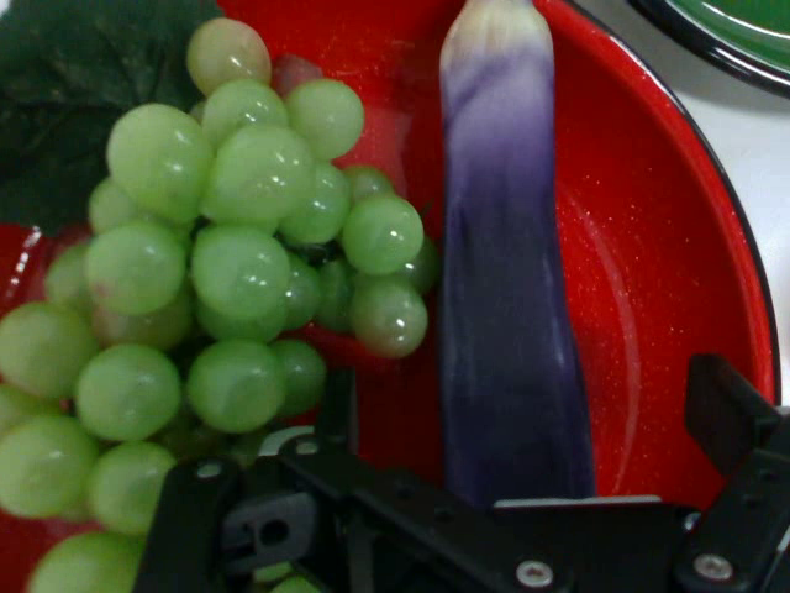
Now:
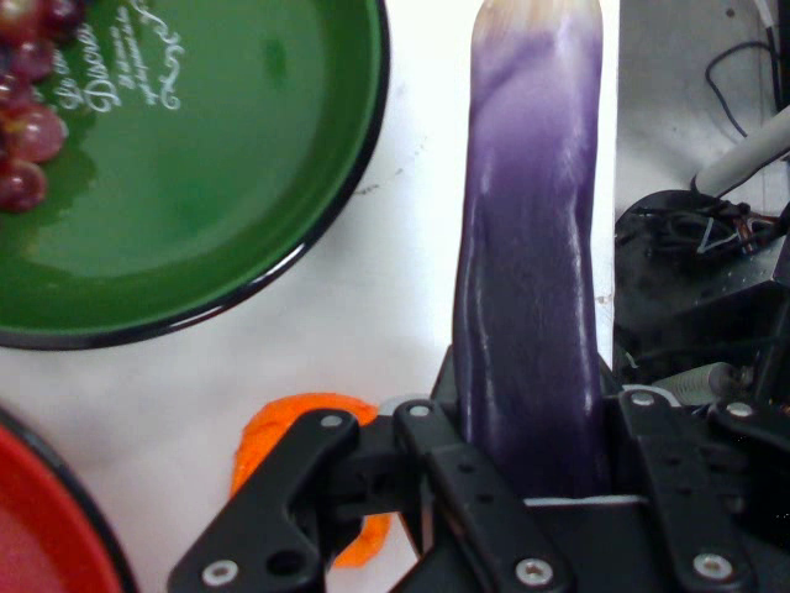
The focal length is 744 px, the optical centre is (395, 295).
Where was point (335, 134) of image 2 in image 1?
out of view
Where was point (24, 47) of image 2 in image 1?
out of view
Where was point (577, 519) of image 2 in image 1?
on the gripper
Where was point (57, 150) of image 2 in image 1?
out of view
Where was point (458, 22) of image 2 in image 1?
out of view
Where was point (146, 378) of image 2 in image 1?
[734, 161]
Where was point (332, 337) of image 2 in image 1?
out of view
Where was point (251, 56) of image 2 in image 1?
out of view
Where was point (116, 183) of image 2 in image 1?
out of view
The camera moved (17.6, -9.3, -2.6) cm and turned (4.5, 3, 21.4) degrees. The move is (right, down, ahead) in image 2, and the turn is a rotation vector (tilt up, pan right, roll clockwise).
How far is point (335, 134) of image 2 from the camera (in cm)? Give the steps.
Same point in image 1: out of view, so can't triangulate
Estimated depth: about 29.4 cm
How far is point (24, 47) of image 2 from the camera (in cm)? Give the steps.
Same point in image 1: out of view, so can't triangulate
Estimated depth: about 26.9 cm
